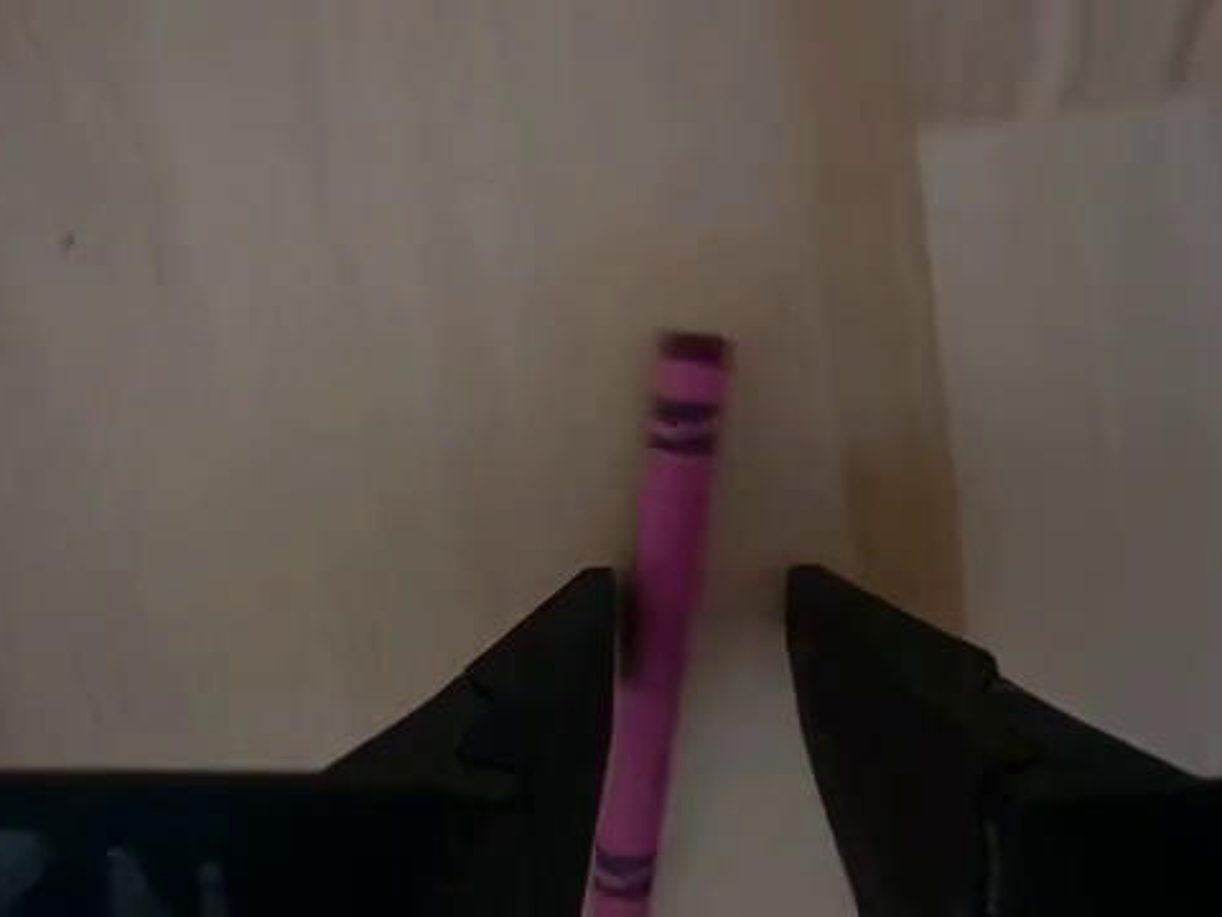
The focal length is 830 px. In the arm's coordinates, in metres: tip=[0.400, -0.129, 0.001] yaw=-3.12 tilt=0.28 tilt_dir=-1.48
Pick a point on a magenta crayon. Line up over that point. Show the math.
Magenta crayon: pixel (675, 574)
Where the gripper would land: (717, 608)
Error right in the image ≈ -0.006 m
Error up in the image ≈ 0.005 m
Image right, in the arm's axes = (cos(yaw), sin(yaw)) = (cos(-3.12), sin(-3.12)) = (-1.000, -0.022)
Image up, in the arm's axes = (-sin(yaw), cos(yaw)) = (0.022, -1.000)
Move = error right × image right + error up × image up = -0.006 × (-1.000, -0.022) + 0.005 × (0.022, -1.000) = (0.006, -0.005) m
New position = tip + move = (0.400, -0.129) + (0.006, -0.005) = (0.406, -0.134) m
Length of the move = √(0.006² + (-0.005)²) = 0.008 m
Lined up to begin with (within 0.02 m)? 0.008 < 0.02, so yes
